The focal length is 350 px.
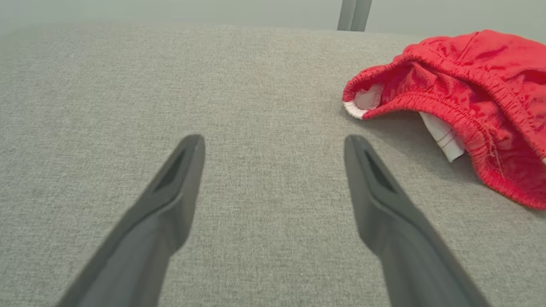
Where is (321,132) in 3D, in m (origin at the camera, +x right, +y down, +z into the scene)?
(0.039, -0.017, 0.283)

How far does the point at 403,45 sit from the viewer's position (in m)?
0.44

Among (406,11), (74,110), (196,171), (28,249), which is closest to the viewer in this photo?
(196,171)

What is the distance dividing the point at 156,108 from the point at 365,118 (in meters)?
0.17

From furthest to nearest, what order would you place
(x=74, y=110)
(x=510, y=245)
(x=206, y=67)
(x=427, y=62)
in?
1. (x=206, y=67)
2. (x=74, y=110)
3. (x=427, y=62)
4. (x=510, y=245)

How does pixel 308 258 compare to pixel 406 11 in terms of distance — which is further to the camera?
pixel 406 11

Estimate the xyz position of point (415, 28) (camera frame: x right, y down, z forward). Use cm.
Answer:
(33.5, -29.4, 80.7)

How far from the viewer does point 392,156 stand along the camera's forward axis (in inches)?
10.61

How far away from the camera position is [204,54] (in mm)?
375

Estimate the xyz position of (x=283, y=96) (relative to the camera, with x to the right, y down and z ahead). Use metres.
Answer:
(0.010, -0.053, 0.319)

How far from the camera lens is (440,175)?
259 mm

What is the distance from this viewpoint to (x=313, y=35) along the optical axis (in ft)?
1.48

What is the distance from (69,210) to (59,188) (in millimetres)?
22

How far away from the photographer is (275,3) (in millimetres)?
741

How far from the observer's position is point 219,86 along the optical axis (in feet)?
1.06

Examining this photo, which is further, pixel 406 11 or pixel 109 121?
pixel 406 11

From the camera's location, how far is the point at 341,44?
16.75 inches

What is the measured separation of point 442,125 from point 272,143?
0.412 ft

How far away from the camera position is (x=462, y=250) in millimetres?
220

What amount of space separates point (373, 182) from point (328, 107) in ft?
0.74

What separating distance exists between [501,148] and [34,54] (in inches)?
17.78

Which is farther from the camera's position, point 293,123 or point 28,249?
point 293,123

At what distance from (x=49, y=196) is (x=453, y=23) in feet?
2.86
